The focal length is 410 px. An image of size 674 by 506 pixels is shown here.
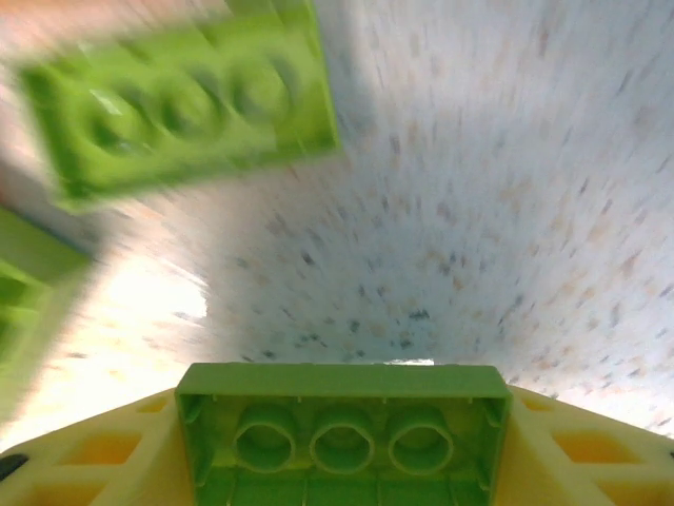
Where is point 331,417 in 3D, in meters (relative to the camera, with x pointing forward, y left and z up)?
(0.081, 0.001, -0.032)

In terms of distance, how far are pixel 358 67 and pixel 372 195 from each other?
0.099ft

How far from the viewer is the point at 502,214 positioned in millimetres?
105

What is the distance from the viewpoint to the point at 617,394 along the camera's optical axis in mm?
119

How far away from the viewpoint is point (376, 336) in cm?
11.4

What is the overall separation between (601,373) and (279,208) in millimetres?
102

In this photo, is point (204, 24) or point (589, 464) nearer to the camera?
point (589, 464)

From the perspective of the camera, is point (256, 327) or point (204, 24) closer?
point (204, 24)

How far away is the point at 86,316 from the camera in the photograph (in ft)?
0.369

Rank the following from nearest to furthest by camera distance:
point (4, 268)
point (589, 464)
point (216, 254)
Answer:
point (589, 464) → point (4, 268) → point (216, 254)

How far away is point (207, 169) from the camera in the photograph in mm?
92

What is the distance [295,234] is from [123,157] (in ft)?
0.142

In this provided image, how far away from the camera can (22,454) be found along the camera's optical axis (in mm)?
64

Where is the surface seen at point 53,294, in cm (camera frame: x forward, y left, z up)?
(9.2, 6.4, -0.8)

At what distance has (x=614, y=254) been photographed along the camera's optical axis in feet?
0.355

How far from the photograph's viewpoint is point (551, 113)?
9.9cm

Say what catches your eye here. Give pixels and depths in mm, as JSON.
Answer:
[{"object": "light green lego", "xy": [342, 432], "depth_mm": 85}]
